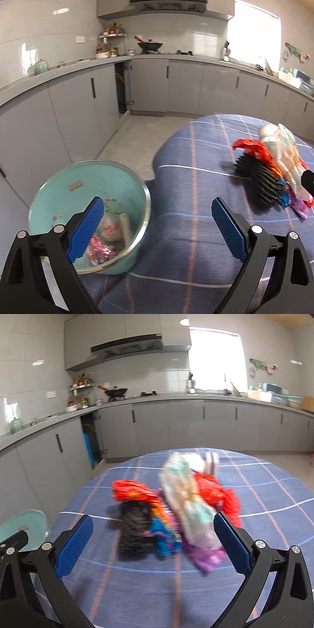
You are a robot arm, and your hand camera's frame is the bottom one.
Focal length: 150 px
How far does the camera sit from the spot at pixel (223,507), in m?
0.219 meters.
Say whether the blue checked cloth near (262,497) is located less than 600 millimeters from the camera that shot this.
Yes
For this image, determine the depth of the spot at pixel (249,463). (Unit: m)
Close to 0.377 meters.
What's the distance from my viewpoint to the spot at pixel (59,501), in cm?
93.4 centimeters.
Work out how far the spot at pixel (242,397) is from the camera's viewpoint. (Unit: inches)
Looks like 62.0 inches.
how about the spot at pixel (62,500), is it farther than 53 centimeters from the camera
Yes
